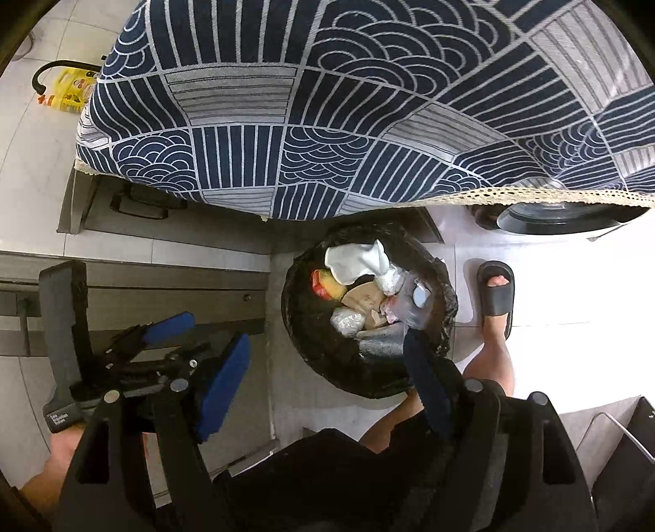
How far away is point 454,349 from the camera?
0.728 m

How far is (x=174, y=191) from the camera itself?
20.7 cm

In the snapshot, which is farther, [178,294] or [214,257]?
[214,257]

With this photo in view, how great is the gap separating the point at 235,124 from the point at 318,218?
16.1 cm

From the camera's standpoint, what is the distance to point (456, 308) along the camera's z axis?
289 mm

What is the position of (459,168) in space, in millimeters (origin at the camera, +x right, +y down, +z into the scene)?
(125, -93, 204)

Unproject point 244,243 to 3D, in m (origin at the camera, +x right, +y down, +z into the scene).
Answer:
(-0.333, -0.092, 0.979)

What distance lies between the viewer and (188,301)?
781mm

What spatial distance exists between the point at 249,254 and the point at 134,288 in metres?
0.503

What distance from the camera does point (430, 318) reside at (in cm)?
34.5

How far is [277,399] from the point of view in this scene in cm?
108.5

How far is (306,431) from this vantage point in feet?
3.282

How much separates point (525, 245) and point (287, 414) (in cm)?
120.2

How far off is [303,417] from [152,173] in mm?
1138

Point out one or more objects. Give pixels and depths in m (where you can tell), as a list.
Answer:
- clear plastic container (409, 301)
- white appliance (554, 220)
- black sandal (497, 294): 0.645 m
- grey cabinet (133, 294): 0.602 m
- black bag (294, 302): 0.395 m

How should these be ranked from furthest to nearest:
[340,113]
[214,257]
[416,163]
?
[214,257]
[416,163]
[340,113]

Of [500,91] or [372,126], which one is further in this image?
[372,126]

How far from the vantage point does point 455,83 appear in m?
0.094
